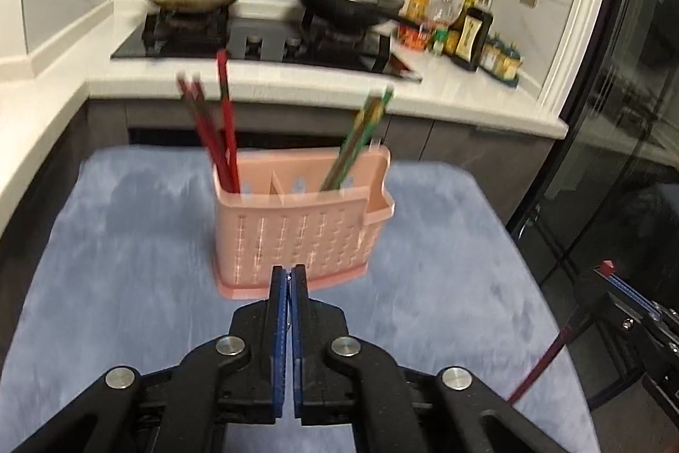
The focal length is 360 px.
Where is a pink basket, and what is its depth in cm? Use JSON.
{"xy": [280, 220], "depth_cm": 31.7}
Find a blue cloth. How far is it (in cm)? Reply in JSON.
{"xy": [121, 288], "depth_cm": 36.1}
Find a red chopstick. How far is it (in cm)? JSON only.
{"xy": [228, 105], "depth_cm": 29.2}
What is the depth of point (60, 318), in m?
0.313
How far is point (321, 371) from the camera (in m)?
0.077
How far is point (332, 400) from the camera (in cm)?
6.8
